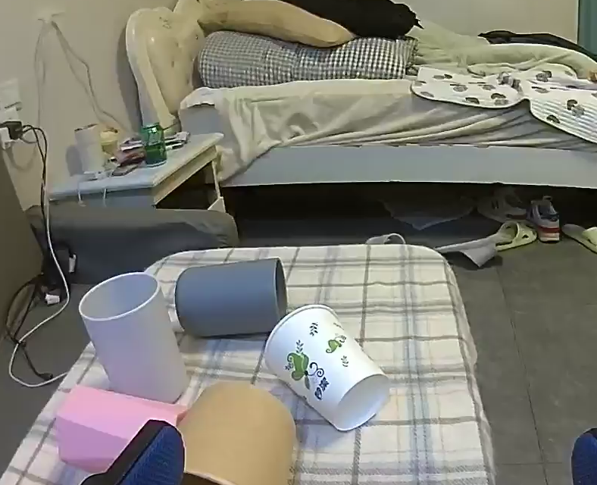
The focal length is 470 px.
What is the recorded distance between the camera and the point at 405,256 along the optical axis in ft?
1.85

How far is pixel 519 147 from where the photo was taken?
140.3 cm

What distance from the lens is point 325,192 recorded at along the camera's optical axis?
2.02 m

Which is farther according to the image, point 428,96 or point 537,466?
point 428,96

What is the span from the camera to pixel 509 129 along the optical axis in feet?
4.56

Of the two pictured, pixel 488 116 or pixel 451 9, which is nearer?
pixel 488 116

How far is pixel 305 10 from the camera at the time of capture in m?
1.67

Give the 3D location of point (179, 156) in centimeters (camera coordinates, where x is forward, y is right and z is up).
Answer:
(132.6, -35.0, 25.2)

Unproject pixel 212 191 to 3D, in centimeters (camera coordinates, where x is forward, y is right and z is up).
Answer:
(160.6, -30.1, 17.9)

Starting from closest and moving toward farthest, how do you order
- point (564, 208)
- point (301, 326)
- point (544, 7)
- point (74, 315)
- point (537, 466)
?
point (301, 326) < point (537, 466) < point (74, 315) < point (564, 208) < point (544, 7)

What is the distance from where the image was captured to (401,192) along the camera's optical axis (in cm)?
195.1

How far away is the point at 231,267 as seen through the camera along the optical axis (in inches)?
17.49

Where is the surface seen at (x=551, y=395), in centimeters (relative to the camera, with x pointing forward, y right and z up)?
(92.2, 57.6, -35.0)

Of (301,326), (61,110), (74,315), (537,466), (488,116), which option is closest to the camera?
(301,326)

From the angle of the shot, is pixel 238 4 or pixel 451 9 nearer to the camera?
pixel 238 4

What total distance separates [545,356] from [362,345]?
865 mm

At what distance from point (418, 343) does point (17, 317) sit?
0.90 metres

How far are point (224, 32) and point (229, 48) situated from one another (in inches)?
5.14

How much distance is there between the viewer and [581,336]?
42.73 inches

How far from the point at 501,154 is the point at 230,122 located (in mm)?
935

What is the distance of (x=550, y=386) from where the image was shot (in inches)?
37.30

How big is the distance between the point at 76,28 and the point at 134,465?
1576mm

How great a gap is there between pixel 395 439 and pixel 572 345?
1.00 meters
